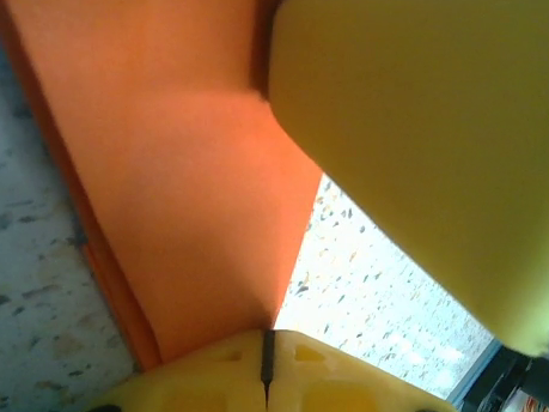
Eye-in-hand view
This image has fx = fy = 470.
Find the depth of pixel (290, 325). In cm, please. Number only. Answer: 10.3
Find the depth of pixel (119, 379). In cm, please. Number only. Answer: 7.1
Find the depth of pixel (328, 327). In cm, please. Number only. Answer: 11.8
Find the depth of pixel (53, 406). In cm, please. Number only. Answer: 6.4
